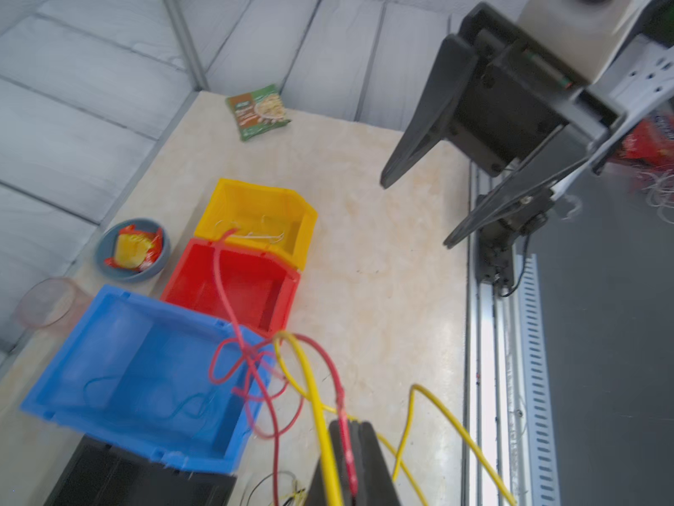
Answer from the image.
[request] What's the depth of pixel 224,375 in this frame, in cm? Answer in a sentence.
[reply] The camera sees pixel 224,375 at a depth of 43.1cm.
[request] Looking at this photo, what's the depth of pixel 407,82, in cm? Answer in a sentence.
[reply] In this image, the depth of pixel 407,82 is roughly 68.4cm.
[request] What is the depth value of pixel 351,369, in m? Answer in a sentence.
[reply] From the lens, pixel 351,369 is about 0.444m away.
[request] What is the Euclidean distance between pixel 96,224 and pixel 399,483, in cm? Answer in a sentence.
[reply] The 3D distance between pixel 96,224 and pixel 399,483 comes to 67.3cm.
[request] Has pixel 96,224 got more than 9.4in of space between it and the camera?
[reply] yes
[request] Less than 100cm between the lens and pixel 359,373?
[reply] yes
